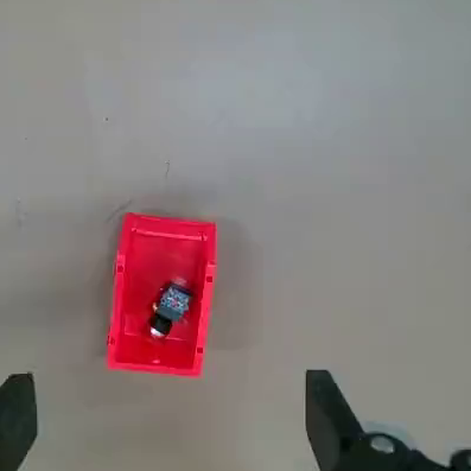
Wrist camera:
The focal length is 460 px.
> how much to nudge the hand left or right for the red box located at 163,250
left 1.5 in
